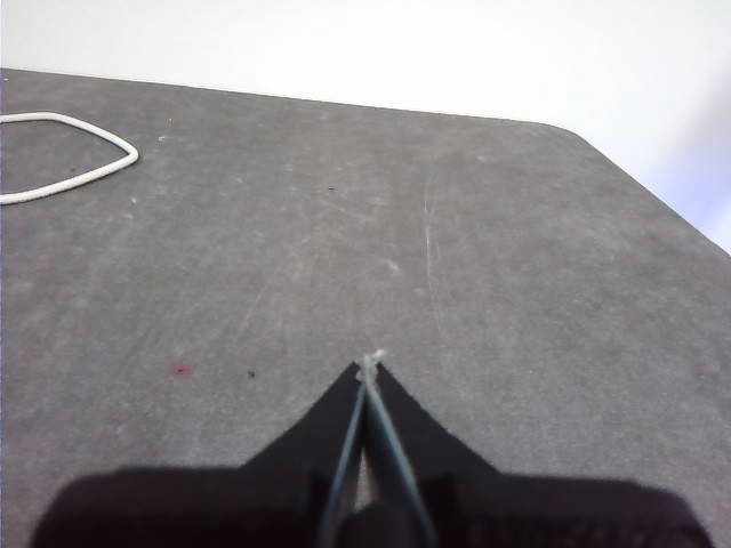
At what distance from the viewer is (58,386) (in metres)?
0.257

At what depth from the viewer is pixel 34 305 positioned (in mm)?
302

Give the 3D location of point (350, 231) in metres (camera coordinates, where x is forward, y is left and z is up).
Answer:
(0.433, 0.021, 0.035)

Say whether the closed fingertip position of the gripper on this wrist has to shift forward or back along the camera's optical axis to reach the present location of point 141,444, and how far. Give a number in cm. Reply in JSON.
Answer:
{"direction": "forward", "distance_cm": 10.4}

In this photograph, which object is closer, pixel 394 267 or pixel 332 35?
pixel 394 267

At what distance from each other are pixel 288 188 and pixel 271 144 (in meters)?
0.114

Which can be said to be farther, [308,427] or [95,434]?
[95,434]

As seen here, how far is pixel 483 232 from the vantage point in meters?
0.467

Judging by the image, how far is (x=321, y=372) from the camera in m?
0.291

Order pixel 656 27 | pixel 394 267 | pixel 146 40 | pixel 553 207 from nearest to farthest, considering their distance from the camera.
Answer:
pixel 394 267 < pixel 553 207 < pixel 146 40 < pixel 656 27

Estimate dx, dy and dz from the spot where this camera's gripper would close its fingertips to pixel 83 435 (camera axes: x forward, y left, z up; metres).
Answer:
(0.103, 0.133, -0.049)

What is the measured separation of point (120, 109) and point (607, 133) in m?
0.700

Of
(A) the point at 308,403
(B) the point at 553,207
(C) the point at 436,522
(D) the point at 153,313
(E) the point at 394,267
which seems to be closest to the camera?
(C) the point at 436,522

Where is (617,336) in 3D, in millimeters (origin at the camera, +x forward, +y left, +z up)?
(364, -171, -45)

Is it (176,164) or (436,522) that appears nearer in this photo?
(436,522)

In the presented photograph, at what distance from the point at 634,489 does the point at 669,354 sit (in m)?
0.344

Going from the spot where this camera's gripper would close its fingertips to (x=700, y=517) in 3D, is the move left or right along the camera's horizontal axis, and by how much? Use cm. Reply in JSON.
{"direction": "right", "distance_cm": 15.9}

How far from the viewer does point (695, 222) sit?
37.99 inches

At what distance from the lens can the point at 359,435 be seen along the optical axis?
10.9 cm

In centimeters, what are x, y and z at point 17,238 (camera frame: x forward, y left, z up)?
(35.4, 24.4, 2.4)

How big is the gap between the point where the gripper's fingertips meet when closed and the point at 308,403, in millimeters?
149

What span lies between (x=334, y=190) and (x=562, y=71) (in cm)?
45.7

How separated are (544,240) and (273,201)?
24.8cm

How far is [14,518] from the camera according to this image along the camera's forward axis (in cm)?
20.1

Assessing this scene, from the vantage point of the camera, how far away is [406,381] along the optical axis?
295 millimetres

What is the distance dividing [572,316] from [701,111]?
2.144 ft

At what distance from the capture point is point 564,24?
71.0cm
